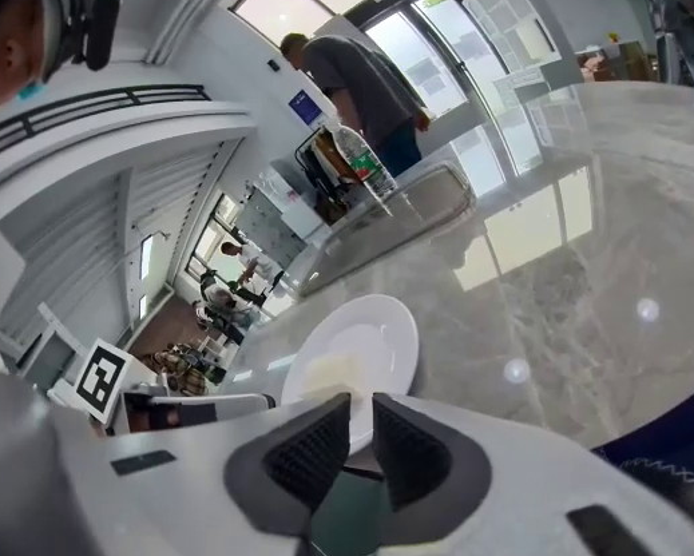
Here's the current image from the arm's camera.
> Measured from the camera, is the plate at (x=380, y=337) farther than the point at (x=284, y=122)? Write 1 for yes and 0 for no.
0
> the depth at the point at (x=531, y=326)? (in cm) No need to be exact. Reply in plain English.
Along the camera's viewing axis, the point at (x=531, y=326) is 9 centimeters out.
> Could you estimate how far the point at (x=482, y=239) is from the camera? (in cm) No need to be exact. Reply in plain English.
The point at (x=482, y=239) has a depth from the camera of 16 centimeters.
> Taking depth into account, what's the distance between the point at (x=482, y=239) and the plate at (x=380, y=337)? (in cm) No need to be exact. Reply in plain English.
As the crow flies, the point at (x=482, y=239) to the plate at (x=380, y=337) is 13 centimeters.
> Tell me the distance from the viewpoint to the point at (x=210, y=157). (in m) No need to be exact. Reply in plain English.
The point at (x=210, y=157) has a depth from the camera of 2.83 meters.
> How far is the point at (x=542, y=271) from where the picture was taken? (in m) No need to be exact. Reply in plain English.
The point at (x=542, y=271) sits 0.10 meters from the camera.
